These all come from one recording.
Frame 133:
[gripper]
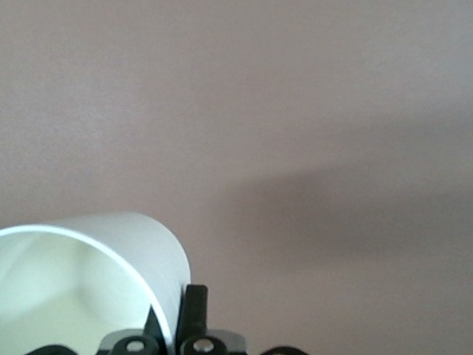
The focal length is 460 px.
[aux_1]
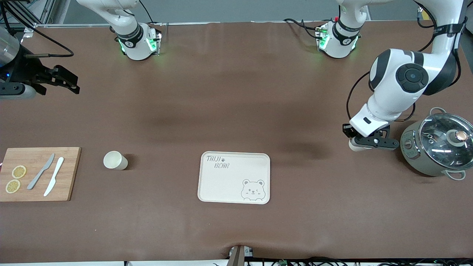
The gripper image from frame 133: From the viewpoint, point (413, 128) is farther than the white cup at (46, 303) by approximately 7.5 inches.
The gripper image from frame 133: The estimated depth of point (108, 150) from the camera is 15.0 inches.
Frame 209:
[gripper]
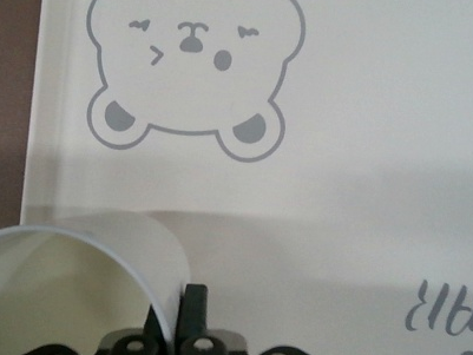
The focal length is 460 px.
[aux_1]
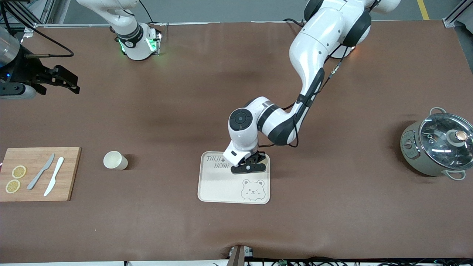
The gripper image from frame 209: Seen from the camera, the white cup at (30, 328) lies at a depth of 6.7 inches.
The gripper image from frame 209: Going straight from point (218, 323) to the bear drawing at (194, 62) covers 4.9 inches.
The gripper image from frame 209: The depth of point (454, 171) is 8.3 inches.
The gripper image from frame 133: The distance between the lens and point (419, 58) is 14.5 inches.
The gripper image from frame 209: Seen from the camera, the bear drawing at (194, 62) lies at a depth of 8.4 inches.
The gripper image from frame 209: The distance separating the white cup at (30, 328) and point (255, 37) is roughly 6.1 inches.
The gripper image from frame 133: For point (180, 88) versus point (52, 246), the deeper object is point (180, 88).
